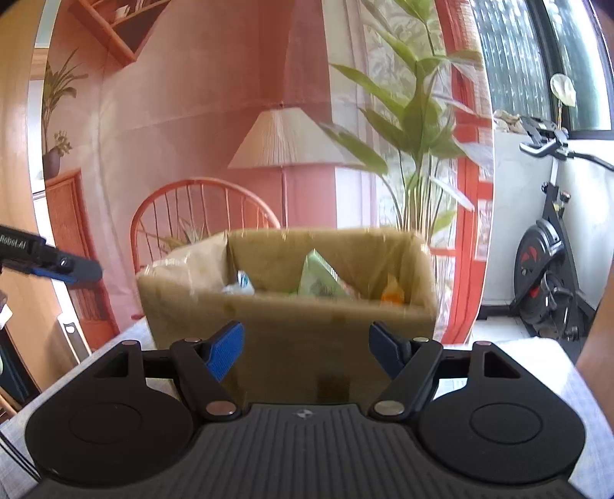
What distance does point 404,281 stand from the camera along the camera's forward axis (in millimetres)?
340

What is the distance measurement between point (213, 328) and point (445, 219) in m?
0.55

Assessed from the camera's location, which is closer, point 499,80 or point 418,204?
point 418,204

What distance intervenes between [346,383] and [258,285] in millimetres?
260

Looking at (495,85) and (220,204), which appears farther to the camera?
(495,85)

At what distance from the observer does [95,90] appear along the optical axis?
51.1 cm

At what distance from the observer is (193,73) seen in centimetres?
50.8

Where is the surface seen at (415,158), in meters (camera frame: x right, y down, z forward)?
(0.237, -0.207, 0.558)

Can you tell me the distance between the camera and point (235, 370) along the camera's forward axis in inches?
10.25

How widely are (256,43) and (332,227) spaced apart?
441mm

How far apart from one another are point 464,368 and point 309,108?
1.860 feet

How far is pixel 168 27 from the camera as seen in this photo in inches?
18.26

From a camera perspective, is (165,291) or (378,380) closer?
(378,380)

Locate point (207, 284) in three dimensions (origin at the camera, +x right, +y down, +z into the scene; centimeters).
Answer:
(-13.5, 4.1, 38.5)

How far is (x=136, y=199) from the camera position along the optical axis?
0.60 m

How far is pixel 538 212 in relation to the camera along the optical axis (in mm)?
1222

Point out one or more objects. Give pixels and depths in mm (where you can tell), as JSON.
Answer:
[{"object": "orange chair", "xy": [203, 215], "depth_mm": 613}, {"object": "exercise bike", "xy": [549, 269]}, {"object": "tan box", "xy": [292, 319], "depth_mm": 212}]

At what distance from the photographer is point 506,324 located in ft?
4.04
